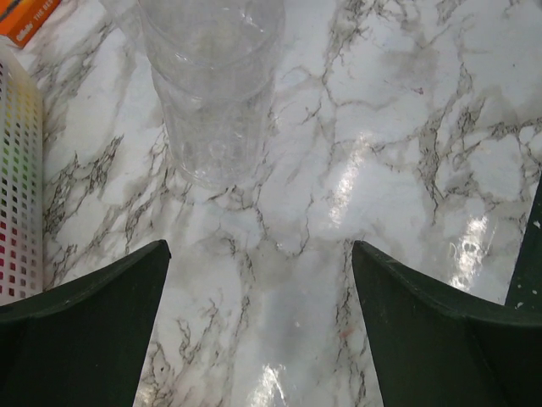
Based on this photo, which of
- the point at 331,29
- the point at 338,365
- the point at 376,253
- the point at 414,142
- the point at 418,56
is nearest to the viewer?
the point at 376,253

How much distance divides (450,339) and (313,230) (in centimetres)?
20.8

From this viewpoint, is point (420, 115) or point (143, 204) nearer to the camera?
point (420, 115)

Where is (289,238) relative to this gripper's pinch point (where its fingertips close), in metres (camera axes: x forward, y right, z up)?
(0.129, 0.020, -0.007)

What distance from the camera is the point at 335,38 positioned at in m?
0.341

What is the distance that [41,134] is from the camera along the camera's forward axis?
36.9 centimetres

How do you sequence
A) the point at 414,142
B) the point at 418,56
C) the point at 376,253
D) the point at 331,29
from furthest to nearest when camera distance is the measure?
the point at 331,29, the point at 418,56, the point at 414,142, the point at 376,253

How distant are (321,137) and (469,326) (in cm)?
25.8

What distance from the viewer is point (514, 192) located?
0.254m

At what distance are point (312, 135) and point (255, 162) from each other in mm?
58

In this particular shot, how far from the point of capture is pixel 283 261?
0.273 metres

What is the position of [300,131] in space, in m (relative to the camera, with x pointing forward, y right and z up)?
(0.312, 0.025, 0.072)

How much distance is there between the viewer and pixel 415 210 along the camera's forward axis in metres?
0.265

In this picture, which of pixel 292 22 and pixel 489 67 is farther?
pixel 292 22

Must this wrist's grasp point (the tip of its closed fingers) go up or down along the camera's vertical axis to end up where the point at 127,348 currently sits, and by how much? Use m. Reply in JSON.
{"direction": "down", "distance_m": 0.028}

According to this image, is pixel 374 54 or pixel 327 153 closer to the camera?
pixel 327 153

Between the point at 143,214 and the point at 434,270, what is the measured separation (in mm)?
257

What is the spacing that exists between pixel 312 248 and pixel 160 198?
153 mm

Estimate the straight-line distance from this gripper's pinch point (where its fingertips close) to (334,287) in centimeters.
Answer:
12.8

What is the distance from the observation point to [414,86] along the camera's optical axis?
0.995 ft

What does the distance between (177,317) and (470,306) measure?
0.801ft

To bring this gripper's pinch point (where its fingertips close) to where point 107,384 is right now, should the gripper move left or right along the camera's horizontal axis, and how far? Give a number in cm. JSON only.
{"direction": "left", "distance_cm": 4.3}

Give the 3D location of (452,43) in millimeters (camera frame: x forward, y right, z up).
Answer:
(311, 170, 155)

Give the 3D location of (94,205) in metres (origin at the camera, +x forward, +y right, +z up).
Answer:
(0.331, -0.180, 0.002)

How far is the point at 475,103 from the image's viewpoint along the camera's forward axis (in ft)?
0.938

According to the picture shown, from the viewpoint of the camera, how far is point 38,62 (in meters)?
0.429

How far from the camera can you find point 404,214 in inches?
10.46
